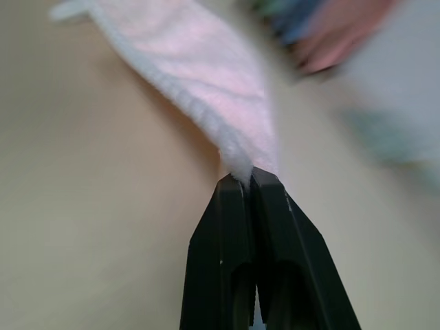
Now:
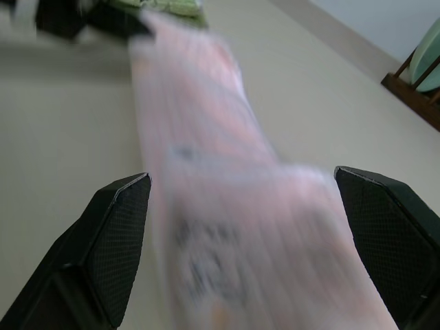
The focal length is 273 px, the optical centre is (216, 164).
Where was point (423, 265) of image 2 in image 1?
on the gripper
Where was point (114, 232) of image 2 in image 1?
on the gripper
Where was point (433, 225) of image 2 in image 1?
on the gripper
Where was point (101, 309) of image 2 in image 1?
on the gripper
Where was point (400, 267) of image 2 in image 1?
on the gripper
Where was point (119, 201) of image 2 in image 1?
on the gripper
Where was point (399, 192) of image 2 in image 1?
on the gripper
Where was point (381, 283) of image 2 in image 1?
on the gripper
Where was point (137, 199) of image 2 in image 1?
on the gripper
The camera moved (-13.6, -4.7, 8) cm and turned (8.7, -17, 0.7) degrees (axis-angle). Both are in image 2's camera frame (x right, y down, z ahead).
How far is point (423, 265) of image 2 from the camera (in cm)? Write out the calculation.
In image 1: it moves with the camera, so can't triangulate
Depth ~ 6.0 cm
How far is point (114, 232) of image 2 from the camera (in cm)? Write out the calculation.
In image 1: it moves with the camera, so can't triangulate
Depth ~ 7.0 cm
